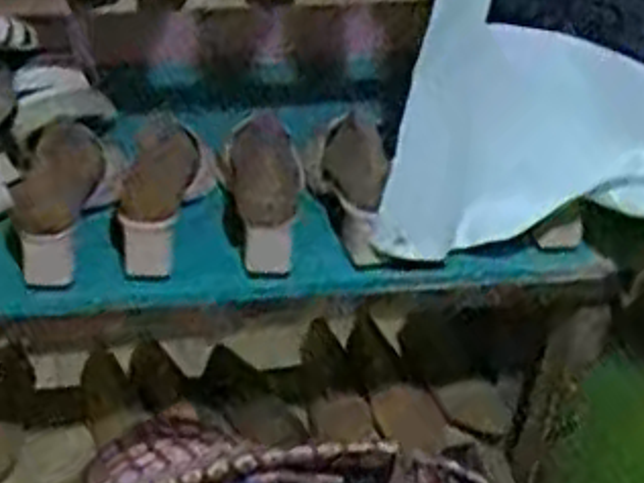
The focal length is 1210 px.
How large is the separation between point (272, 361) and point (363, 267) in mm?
475

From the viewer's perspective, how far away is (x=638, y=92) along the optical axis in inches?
45.34

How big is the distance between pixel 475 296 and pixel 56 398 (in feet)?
1.925

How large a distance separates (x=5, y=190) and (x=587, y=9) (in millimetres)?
586

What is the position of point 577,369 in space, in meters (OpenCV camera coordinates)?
(0.292, 0.147, 1.382)

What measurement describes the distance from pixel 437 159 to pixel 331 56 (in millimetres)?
480

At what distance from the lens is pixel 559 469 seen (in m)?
1.415

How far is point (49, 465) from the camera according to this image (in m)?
1.493

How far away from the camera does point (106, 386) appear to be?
162.4cm

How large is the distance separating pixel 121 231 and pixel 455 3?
0.376 m

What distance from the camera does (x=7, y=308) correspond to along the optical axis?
113.0cm

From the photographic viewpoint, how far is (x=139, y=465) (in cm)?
104.1

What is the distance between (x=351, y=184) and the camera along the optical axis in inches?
47.63

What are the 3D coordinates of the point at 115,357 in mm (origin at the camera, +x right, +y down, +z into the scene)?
(-277, 156, 1608)

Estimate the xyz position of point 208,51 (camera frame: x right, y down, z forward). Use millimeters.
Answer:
(-136, -227, 1454)

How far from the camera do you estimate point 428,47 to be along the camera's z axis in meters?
1.100

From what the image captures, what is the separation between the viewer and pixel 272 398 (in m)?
1.624
